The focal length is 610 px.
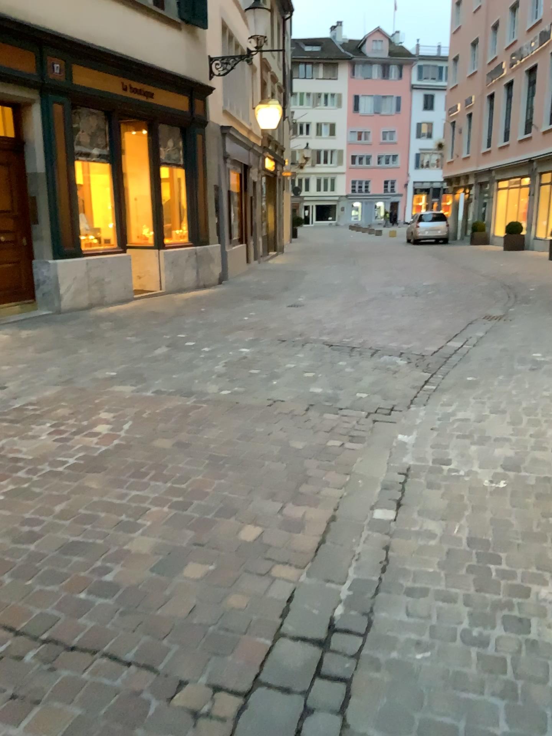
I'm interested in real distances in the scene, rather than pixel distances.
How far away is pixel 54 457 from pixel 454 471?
82.9 inches

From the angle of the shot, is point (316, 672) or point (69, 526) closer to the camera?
point (316, 672)

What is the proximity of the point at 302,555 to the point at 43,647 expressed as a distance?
964mm

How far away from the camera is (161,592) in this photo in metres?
2.10

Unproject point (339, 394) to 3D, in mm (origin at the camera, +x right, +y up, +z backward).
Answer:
(476, -251, -4527)

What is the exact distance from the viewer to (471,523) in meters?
2.60

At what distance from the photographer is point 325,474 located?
10.2ft

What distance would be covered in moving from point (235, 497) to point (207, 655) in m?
1.05

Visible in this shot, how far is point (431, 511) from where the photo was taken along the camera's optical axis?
8.91ft

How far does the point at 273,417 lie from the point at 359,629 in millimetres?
2100

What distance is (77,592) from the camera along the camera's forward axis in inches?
82.4

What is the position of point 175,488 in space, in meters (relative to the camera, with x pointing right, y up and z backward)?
(-0.47, -0.61, -2.90)

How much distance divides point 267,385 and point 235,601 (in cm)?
268

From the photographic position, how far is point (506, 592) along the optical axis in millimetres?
2109

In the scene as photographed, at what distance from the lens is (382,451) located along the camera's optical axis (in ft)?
11.3

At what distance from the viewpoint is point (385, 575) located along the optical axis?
2232 millimetres

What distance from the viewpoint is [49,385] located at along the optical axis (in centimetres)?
468

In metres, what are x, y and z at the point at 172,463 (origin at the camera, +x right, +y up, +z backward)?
(-0.54, -0.54, -3.20)

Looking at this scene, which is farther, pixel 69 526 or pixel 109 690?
pixel 69 526

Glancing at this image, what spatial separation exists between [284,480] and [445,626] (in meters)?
1.22
